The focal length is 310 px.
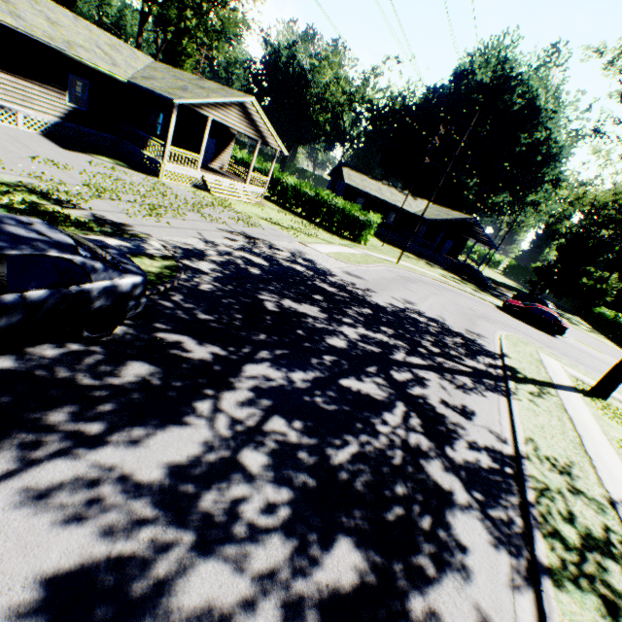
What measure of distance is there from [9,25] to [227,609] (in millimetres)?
22841

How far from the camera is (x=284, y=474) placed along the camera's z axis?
4.59 metres

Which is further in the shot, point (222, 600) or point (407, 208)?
point (407, 208)

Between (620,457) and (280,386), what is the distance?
1098 cm

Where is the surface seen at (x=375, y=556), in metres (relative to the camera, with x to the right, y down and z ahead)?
(0.85, 3.21, 4.07)

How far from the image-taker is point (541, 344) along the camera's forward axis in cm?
2066

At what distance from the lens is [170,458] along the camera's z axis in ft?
13.6

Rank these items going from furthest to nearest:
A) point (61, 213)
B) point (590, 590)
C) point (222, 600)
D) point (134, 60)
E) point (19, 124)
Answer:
1. point (134, 60)
2. point (19, 124)
3. point (61, 213)
4. point (590, 590)
5. point (222, 600)

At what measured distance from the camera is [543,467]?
730 centimetres

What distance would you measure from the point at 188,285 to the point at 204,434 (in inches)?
197

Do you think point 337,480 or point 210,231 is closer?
point 337,480

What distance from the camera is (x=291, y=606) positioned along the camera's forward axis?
326 centimetres

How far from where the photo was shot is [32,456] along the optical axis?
11.6ft

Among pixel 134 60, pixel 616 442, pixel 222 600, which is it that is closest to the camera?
pixel 222 600

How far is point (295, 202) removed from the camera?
30516 mm

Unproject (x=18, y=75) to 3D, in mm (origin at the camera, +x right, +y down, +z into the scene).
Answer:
(-14739, -11894, 15695)

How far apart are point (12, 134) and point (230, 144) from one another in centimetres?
1621

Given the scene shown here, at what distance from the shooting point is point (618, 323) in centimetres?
4319

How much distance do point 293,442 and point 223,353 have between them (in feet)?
8.07

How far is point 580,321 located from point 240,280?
195ft

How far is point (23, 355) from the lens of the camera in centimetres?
467

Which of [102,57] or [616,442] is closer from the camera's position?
[616,442]

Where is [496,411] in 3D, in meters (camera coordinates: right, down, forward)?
(5.49, 2.98, 9.22)
